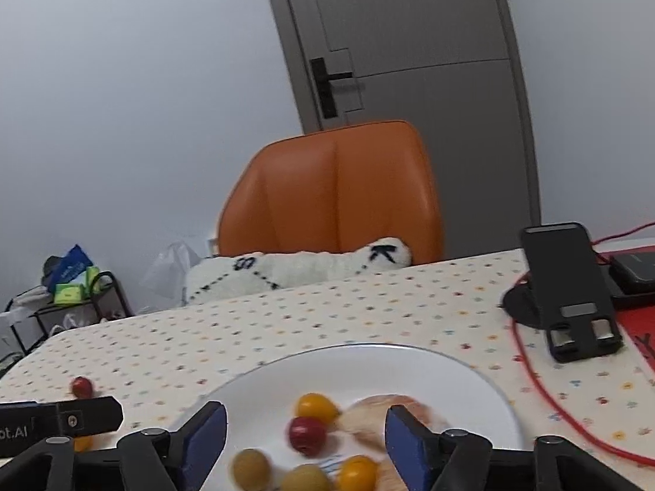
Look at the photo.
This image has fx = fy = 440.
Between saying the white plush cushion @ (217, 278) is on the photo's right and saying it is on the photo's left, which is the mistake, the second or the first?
The first

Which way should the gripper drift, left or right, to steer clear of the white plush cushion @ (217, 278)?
Right

